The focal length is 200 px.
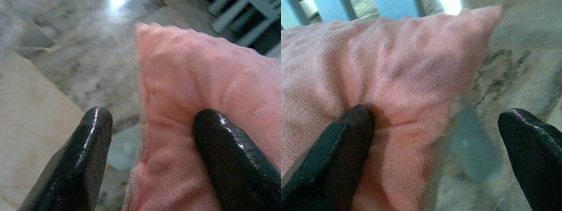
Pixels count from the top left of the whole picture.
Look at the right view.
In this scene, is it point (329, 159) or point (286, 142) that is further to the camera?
point (286, 142)

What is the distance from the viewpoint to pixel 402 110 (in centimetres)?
10.0

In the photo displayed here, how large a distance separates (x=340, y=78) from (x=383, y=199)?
66 millimetres

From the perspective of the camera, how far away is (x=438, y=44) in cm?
10.8

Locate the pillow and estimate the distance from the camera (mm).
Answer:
[386,84], 104 mm

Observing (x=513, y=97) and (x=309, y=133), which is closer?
(x=309, y=133)

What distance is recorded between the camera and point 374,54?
4.31 inches

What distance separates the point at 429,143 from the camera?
9.1 centimetres

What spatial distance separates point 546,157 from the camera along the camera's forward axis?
0.07m

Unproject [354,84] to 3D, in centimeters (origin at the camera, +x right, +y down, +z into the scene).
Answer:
(-3.6, -1.1, 10.7)

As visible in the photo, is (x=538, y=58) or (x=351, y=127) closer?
(x=351, y=127)

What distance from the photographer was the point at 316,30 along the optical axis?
169 mm

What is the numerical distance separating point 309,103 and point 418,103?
5.5cm

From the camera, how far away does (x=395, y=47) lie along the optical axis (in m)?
0.11

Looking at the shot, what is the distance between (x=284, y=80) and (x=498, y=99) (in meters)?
0.50

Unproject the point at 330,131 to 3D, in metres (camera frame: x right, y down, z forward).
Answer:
(-0.033, 0.009, 0.071)

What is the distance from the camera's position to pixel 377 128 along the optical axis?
10.0cm

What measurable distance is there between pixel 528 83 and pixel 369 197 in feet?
1.79
